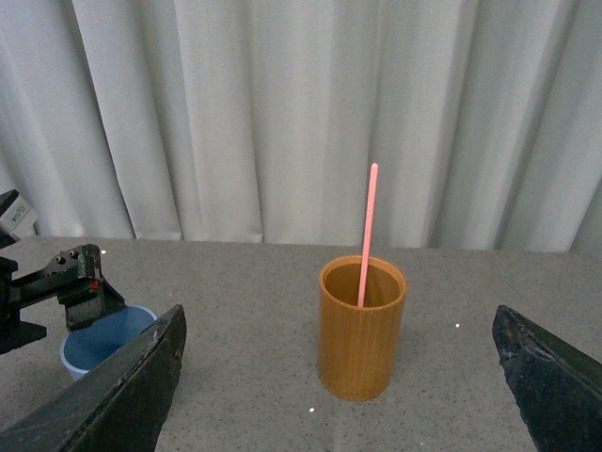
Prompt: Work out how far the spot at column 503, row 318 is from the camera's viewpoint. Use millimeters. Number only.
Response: 96

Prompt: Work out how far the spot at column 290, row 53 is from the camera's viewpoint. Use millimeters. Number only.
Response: 501

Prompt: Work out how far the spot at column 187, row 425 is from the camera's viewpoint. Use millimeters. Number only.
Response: 364

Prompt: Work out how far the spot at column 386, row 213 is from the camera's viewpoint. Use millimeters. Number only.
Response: 636

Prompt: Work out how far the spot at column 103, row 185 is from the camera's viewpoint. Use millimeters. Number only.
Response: 600

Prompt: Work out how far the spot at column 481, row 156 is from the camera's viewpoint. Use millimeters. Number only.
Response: 584

